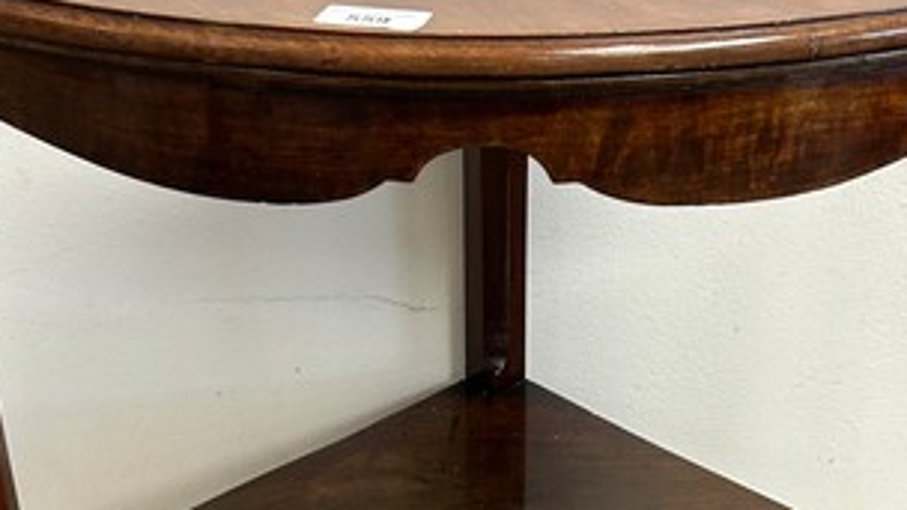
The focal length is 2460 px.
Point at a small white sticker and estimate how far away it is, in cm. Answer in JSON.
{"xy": [374, 19], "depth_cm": 109.3}
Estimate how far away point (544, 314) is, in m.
1.64
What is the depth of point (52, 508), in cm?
170.6
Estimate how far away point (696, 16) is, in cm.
109.8
